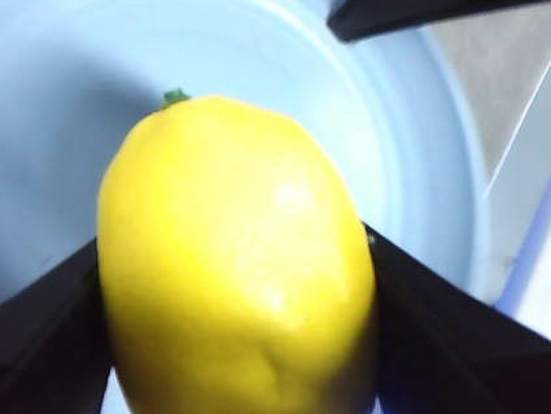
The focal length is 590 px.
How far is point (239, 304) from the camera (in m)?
0.087
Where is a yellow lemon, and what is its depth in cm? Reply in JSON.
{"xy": [236, 269], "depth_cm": 8.8}
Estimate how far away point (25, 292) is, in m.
0.097
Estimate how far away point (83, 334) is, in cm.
10.0
